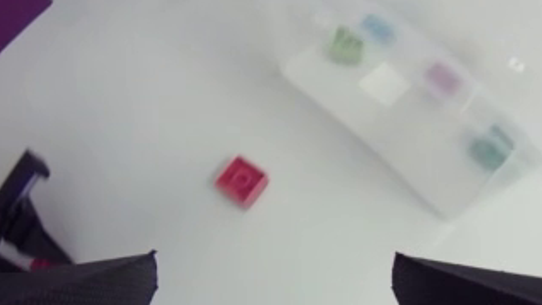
What depth does the camera see the container at pixel (312, 40) at? Answer in centimeters. -> Relative to the camera, the container at pixel (312, 40) sits at a depth of 31.8 centimetres.
For the log: distance between the container at pixel (312, 40) and point (309, 21)? Answer in centimeters. -> Taking depth into account, the container at pixel (312, 40) and point (309, 21) are 3.4 centimetres apart.
Report the depth value at point (309, 21). Answer in centimeters. -> In this image, the depth of point (309, 21) is roughly 28.5 centimetres.
How far from the camera would you say point (242, 80) is? Answer in centimeters. -> Along the camera's viewing axis, point (242, 80) is 39.3 centimetres out.
Say whether point (452, 229) is located less than 20 centimetres from the camera that shot this. -> no
Okay, point (426, 242) versus point (307, 92): which one's closer to the camera? -> In the depth comparison of point (426, 242) and point (307, 92), the closer one is point (426, 242).
